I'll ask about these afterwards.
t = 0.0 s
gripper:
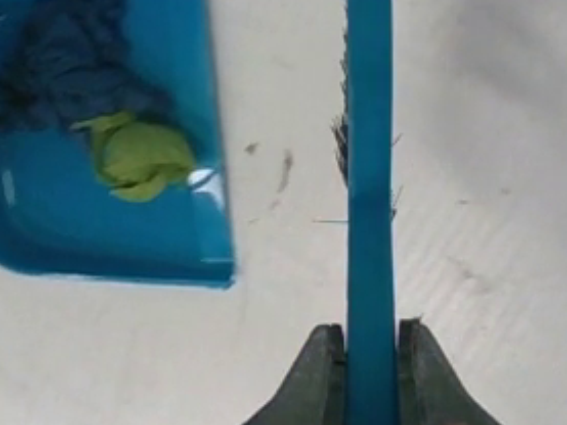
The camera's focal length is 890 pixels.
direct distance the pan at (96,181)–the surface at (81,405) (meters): 0.110
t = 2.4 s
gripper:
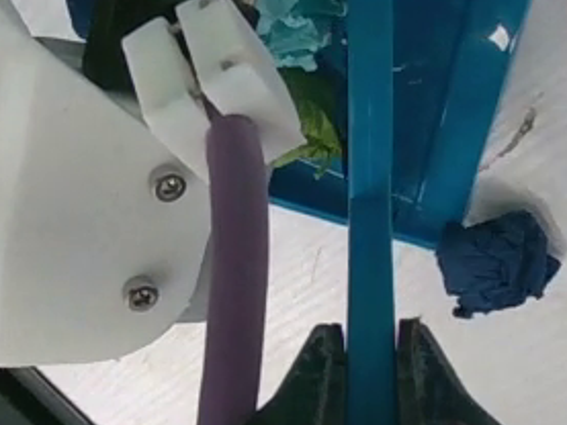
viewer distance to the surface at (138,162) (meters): 0.132
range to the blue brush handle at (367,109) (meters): 0.121
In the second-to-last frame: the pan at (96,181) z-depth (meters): 0.382
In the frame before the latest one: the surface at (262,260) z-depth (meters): 0.364
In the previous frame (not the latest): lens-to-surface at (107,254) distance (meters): 0.391
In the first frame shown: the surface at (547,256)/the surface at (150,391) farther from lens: surface at (150,391)
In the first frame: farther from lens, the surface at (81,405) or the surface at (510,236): surface at (81,405)
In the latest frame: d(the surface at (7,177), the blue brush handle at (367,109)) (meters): 0.051
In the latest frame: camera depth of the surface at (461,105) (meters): 0.248
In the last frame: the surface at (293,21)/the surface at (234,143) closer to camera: surface at (234,143)
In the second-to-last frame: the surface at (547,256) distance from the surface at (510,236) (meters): 0.016
